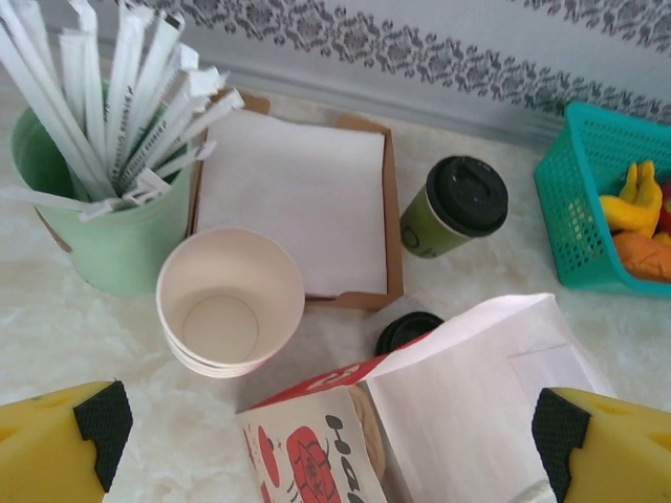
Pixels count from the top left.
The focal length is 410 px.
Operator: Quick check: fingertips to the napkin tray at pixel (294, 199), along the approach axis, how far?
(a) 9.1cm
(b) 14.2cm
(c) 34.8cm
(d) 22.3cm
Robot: c
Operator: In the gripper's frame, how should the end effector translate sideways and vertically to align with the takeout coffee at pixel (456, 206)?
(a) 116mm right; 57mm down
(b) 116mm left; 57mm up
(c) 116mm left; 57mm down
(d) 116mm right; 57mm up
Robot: a
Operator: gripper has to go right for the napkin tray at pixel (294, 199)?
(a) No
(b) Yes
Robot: a
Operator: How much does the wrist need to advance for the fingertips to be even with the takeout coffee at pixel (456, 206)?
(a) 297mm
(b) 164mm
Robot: a
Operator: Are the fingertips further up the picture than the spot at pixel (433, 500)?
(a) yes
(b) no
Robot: a
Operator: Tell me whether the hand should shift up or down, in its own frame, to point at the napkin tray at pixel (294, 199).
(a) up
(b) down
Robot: b
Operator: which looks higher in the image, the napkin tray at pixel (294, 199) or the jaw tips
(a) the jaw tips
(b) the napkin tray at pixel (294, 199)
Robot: b
